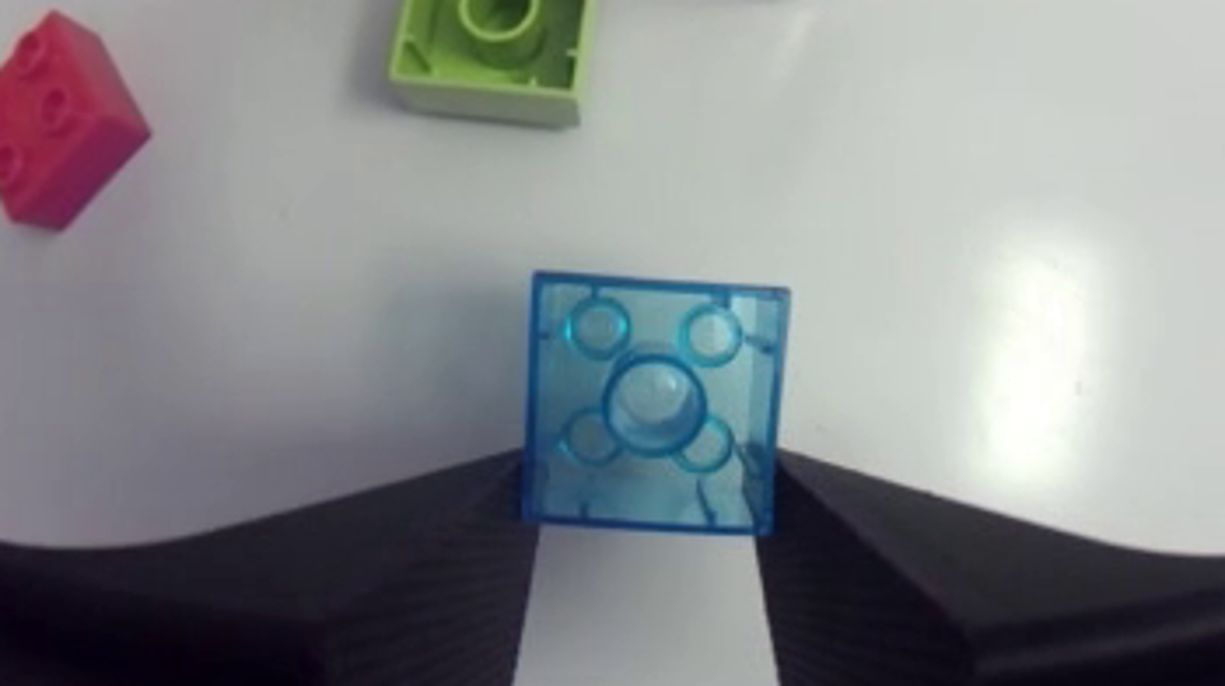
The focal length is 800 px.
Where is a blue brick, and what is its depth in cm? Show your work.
Pixel: (659, 400)
Edges: (526, 397), (777, 410)
Span in the image = √((777 - 526)² + (410 - 397)²) = 251 px
Real span ≈ 3.1 cm
Distance = focal length × real span / span in the image = 800 × 3.1 / 251 = 9.9 cm
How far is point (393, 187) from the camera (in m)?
0.142
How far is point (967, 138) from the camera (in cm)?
14.9
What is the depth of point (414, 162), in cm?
14.2
